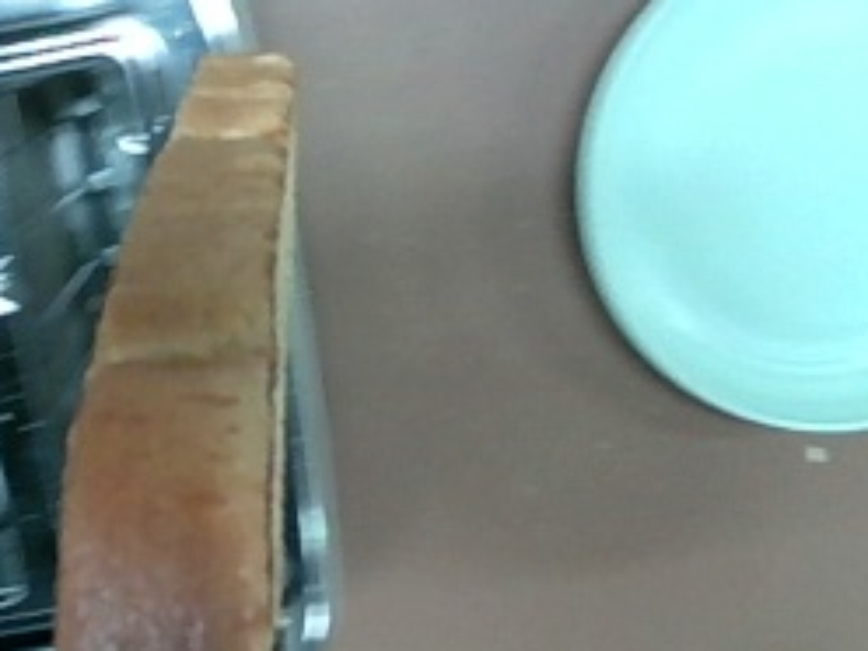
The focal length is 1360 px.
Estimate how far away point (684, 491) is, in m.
0.550
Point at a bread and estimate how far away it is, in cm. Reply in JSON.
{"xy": [169, 537], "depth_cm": 11.5}
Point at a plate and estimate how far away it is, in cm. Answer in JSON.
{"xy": [845, 152], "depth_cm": 52.3}
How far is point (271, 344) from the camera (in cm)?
14.0
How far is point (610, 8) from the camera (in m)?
0.522
